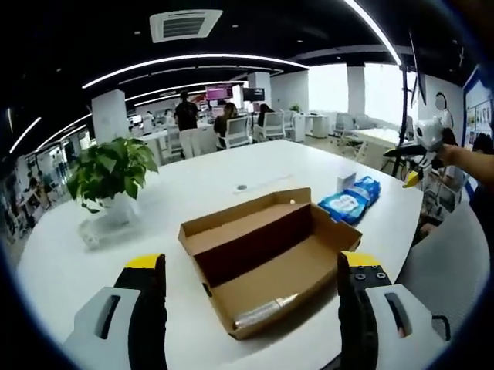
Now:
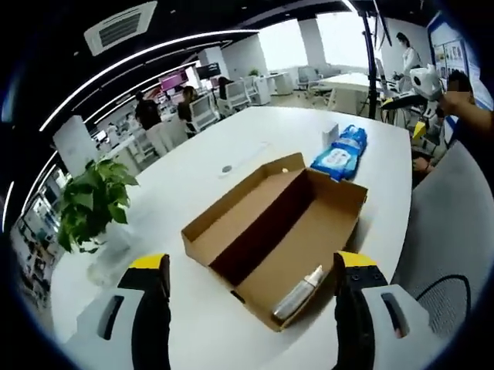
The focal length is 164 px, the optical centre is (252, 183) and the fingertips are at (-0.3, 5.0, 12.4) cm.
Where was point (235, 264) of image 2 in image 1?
[218, 266]
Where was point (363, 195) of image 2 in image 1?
[356, 238]
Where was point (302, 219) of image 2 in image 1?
[295, 249]
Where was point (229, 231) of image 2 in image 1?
[224, 237]
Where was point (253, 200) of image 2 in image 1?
[254, 219]
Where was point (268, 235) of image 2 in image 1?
[258, 252]
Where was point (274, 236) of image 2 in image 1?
[263, 255]
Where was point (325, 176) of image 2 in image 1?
[326, 214]
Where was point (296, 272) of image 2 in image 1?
[271, 292]
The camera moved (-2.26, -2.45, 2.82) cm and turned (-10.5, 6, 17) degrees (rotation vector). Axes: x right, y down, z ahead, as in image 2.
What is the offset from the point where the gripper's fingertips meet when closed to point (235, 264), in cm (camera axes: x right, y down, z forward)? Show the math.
Match in image 1: (218, 266)
Lens distortion: too large to triangulate
Estimated depth ~ 27.3 cm
Right of the camera ~ -3.2 cm
Down from the camera ~ 14.9 cm
Offset = (right, down, depth) - fingertips = (-3.2, 14.9, 27.3) - (-0.3, 5.0, 12.4) = (-2.9, 9.9, 14.9) cm
Between the fingers? no
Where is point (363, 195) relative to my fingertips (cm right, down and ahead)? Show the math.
Match in image 1: (356, 238)
Lens distortion: too large to triangulate
Estimated depth ~ 27.2 cm
Right of the camera ~ 22.1 cm
Down from the camera ~ 2.3 cm
Offset = (right, down, depth) - fingertips = (22.1, 2.3, 27.2) - (-0.3, 5.0, 12.4) = (22.4, -2.7, 14.8) cm
Between the fingers? no
